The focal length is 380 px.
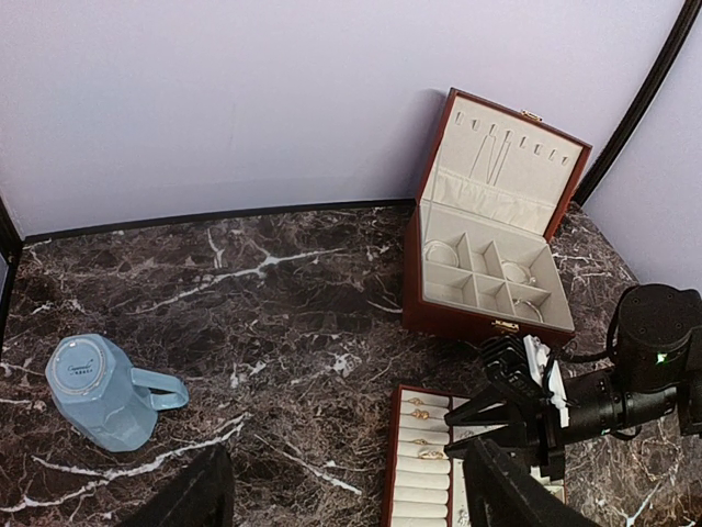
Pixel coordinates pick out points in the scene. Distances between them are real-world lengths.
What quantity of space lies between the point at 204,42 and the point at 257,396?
38.0 centimetres

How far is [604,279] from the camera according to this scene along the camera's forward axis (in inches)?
24.44

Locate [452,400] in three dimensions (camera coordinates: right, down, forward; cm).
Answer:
(11.8, 14.5, 37.4)

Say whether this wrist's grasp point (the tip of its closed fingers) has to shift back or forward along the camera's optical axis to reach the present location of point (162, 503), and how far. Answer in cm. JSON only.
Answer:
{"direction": "back", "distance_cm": 3.2}

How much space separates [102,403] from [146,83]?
334mm

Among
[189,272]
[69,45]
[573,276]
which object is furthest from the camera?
[573,276]

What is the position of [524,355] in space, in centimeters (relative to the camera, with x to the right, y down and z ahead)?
(12.2, 6.0, 22.7)

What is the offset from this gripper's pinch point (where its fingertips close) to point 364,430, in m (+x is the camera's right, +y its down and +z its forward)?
(0.021, 0.114, 0.265)

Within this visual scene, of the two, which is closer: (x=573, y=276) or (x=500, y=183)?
(x=500, y=183)

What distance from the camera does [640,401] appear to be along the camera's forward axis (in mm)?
217

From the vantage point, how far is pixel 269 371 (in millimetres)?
378

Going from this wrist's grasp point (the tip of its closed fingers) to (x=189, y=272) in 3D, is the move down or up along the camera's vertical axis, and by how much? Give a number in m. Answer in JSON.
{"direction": "up", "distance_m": 0.044}

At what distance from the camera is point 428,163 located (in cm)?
49.9

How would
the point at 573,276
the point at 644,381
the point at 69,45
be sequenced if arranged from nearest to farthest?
the point at 644,381, the point at 69,45, the point at 573,276

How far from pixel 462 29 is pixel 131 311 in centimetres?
54.7

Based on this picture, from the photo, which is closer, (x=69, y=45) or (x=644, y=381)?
(x=644, y=381)

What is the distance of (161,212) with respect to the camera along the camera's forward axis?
1.627 ft

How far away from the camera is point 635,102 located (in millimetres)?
626

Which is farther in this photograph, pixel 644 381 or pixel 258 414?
pixel 258 414

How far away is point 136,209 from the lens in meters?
0.475

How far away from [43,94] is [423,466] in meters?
0.569

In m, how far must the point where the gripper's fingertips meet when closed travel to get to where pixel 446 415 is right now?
0.259

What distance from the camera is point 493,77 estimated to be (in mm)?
495

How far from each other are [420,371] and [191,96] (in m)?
0.417

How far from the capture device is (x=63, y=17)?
25.3cm

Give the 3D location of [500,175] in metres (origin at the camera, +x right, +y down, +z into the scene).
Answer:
(0.232, -0.131, 0.506)

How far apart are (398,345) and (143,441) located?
11.74 inches
